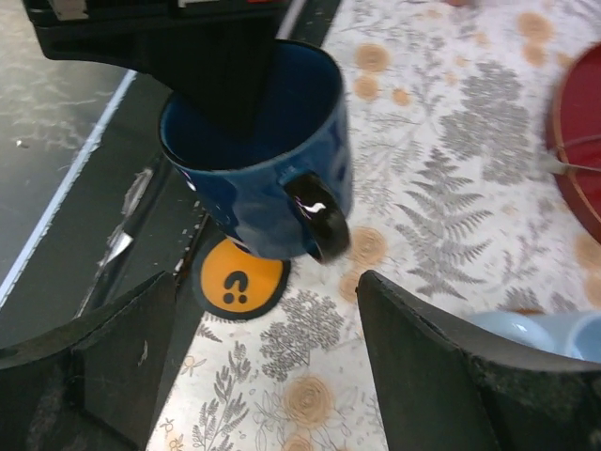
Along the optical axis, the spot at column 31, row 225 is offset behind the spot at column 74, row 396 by 0.264 m.
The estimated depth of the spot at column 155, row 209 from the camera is 0.360 m.
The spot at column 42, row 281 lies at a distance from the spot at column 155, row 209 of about 0.111 m.
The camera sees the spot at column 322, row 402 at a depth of 0.340 m.
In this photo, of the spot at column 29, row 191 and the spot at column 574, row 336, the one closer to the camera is the spot at column 574, row 336.
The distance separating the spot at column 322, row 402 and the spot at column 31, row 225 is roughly 0.292 m.
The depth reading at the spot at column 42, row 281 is 0.321 m.
